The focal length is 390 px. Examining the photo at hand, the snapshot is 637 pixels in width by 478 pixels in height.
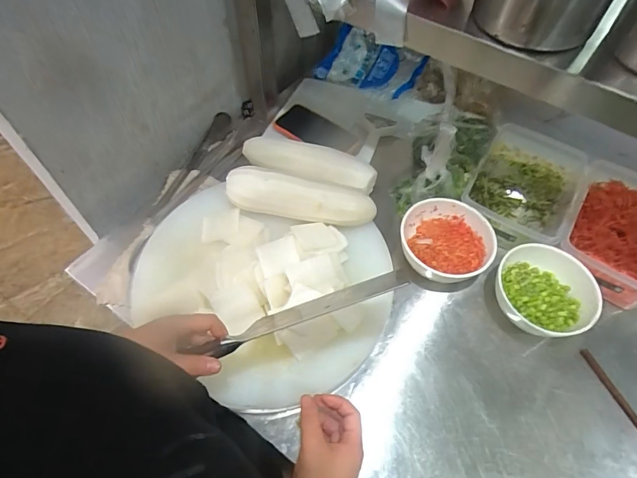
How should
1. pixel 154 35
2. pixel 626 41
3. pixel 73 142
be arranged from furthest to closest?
pixel 154 35 > pixel 73 142 > pixel 626 41

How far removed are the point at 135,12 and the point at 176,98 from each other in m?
0.17

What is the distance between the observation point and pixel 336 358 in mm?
524

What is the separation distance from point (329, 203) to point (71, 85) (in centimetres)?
37.7

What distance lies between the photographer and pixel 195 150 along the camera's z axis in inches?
30.27

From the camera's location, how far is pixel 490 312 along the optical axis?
1.946 feet

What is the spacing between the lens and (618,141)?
78.9 centimetres

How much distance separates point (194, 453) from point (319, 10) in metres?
0.53

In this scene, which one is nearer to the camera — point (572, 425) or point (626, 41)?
point (626, 41)

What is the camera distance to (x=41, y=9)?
444mm

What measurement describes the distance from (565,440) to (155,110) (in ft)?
2.51

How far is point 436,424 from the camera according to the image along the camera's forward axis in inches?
19.92

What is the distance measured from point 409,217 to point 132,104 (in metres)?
0.47

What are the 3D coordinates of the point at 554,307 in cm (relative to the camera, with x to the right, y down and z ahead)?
(33.2, 9.6, 55.6)

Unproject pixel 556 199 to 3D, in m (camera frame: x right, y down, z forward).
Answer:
(0.430, -0.071, 0.713)

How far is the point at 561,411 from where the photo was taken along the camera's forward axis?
51.2cm

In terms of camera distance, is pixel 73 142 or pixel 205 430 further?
pixel 73 142

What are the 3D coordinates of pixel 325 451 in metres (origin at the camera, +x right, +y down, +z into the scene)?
(0.007, 0.201, 0.373)

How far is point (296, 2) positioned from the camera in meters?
0.55

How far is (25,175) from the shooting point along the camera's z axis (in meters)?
1.88

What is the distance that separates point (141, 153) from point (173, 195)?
87 mm

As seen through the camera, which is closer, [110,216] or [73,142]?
[73,142]

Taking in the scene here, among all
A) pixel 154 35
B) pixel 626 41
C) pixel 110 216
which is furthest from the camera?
pixel 110 216
